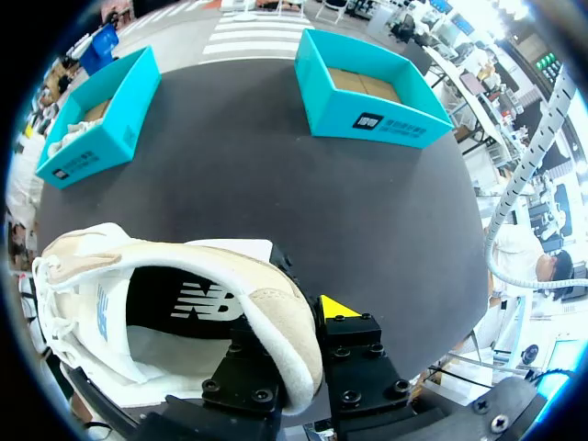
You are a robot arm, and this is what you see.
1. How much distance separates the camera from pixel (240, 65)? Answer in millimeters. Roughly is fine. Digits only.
384
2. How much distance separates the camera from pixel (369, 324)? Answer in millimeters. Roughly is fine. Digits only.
80
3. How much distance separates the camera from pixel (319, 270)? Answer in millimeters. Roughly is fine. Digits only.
339
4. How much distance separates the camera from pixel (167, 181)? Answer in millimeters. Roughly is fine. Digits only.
294
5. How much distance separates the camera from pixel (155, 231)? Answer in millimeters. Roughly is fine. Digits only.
273
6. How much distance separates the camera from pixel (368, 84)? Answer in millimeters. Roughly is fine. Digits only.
478
